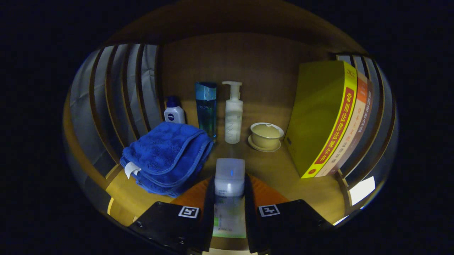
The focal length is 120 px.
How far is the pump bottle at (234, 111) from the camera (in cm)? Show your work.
Actual span ≈ 4.3 cm
Edges: (225, 112), (242, 111)
Span in pixels = √((242 - 225)² + (112 - 111)²) = 17 px
Distance from the camera = focal length · actual span / span in pixels = 120 · 4.3 / 17 = 30.4 cm
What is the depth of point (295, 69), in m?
0.225
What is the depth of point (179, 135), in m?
0.205
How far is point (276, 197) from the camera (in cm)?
8.1
